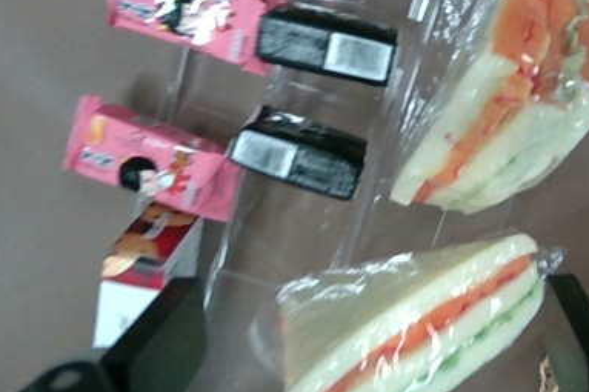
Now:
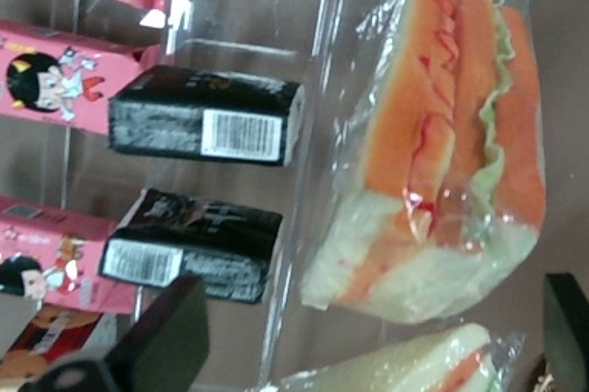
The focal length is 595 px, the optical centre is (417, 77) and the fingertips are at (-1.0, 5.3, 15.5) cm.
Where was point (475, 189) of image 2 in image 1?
[566, 66]
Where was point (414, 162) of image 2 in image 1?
[524, 44]
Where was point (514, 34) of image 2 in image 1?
out of view
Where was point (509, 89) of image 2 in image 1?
[588, 18]
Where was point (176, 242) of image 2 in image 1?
[292, 140]
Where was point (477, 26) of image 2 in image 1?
out of view
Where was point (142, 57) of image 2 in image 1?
out of view
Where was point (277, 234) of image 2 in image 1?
[366, 152]
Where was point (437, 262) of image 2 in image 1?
[534, 117]
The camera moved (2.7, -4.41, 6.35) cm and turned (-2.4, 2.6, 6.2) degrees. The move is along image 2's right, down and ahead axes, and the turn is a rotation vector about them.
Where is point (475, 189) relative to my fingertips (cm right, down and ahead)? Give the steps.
Match in image 1: (566, 66)
Lens distortion: small
Without the rotation = (566, 66) rotated by (2.4, -2.6, -6.2) degrees = (535, 27)
Shift in y = 27 - 189 = -162 px
Pixels from centre = 27 - 77 = -50 px
Depth = (focal length * move down - pixels from centre * move ahead) / shift = (595 * (-4.41) - (-50) * 6.35) / (-162) = (-2623.95 - (-317.5)) / (-162) = -2306.45 / (-162) = 14.2 cm
Right of the camera = (x - centre x) * depth / focal length = (475 - 417) * 14.2 / 595 = 1.4 cm
Down from the camera = (y - centre y) * depth / focal length = (189 - 77) * 14.2 / 595 = 2.7 cm
Offset = (right, down, depth) - fingertips = (1.4, 2.7, 14.2) - (-1.0, 5.3, 15.5) = (2.4, -2.6, -1.3) cm
Between the fingers? no
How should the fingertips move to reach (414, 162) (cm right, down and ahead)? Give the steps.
Match in image 1: (524, 44)
Lens distortion: small
Without the rotation = (524, 44) rotated by (2.4, -2.6, -6.2) degrees = (491, 9)
Shift in y = 9 - 162 = -153 px
Pixels from centre = 9 - 77 = -68 px
Depth = (focal length * move down - pixels from centre * move ahead) / shift = (595 * (-4.41) - (-68) * 6.35) / (-153) = (-2623.95 - (-431.8)) / (-153) = -2192.15 / (-153) = 14.3 cm
Right of the camera = (x - centre x) * depth / focal length = (414 - 417) * 14.3 / 595 = -0.1 cm
Down from the camera = (y - centre y) * depth / focal length = (162 - 77) * 14.3 / 595 = 2.0 cm
Offset = (right, down, depth) - fingertips = (-0.1, 2.0, 14.3) - (-1.0, 5.3, 15.5) = (0.9, -3.3, -1.2) cm
Between the fingers? no
